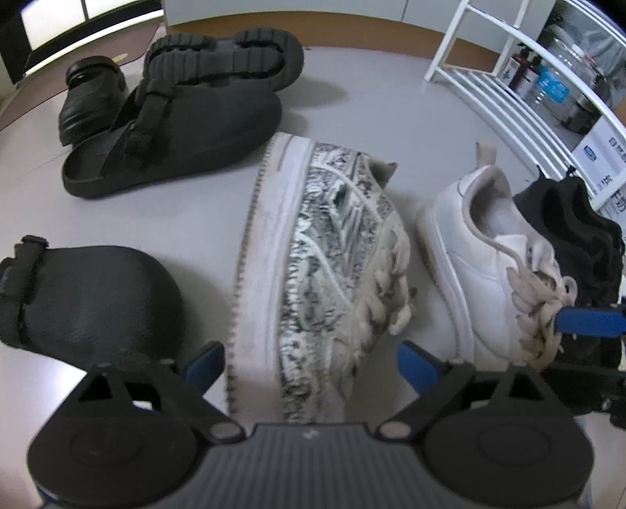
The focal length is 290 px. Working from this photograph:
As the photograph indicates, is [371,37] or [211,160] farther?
[371,37]

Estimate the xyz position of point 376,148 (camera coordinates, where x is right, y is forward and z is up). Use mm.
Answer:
(93, 379, 180)

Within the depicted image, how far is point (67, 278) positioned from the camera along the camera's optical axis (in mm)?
188

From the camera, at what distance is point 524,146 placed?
16.89 inches

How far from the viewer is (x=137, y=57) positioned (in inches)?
18.75

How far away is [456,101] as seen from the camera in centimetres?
48.2

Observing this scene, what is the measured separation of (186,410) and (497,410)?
82mm

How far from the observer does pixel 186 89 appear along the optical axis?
27.8 centimetres

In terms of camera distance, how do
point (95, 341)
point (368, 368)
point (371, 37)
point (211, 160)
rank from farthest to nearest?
point (371, 37)
point (211, 160)
point (368, 368)
point (95, 341)

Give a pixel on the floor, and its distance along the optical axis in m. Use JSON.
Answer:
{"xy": [391, 98], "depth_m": 0.443}

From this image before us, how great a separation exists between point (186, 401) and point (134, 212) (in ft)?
1.050

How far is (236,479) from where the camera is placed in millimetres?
44

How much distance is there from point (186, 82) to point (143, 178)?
0.178m

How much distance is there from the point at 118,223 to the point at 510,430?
391 mm

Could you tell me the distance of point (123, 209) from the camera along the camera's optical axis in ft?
1.002

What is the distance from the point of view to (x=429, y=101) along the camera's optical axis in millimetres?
461

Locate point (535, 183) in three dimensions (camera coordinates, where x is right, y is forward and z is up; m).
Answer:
(0.259, 0.248, 0.106)

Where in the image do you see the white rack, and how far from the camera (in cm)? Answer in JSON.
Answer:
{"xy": [489, 82], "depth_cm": 50.2}

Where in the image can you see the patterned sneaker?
[313,251]
